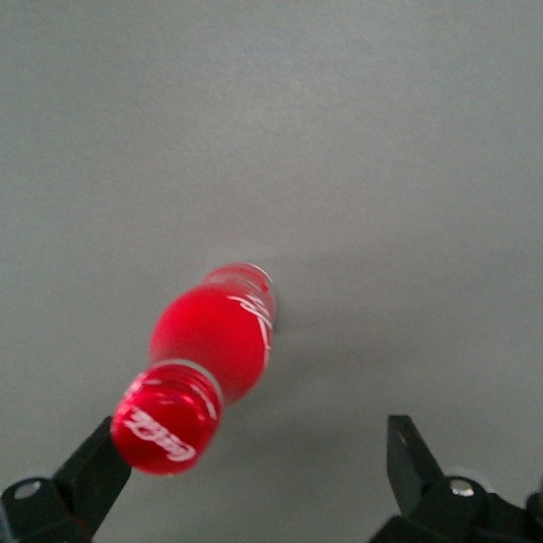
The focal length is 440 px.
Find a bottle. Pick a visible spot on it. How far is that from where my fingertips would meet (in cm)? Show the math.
Where the fingertips would meet: at (253, 423), depth ~ 15.5 cm
Bottle: at (211, 335), depth ~ 14.9 cm
Ahead = object depth - fingertip depth = 14.9 - 15.5 = -0.6 cm
Right of the fingertips ~ -1.4 cm
Down from the fingertips ~ -3.2 cm
Straight-line distance = sqrt(ahead**2 + right**2 + down**2) = sqrt((-0.6)**2 + (-1.4)**2 + (-3.2)**2) = 3.5 cm
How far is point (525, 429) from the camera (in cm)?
30.2
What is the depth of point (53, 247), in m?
0.292
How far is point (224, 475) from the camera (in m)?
0.310
